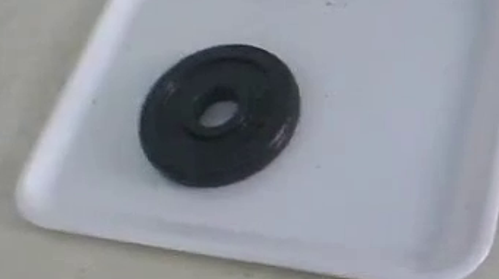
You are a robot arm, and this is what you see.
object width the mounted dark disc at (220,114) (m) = 0.090
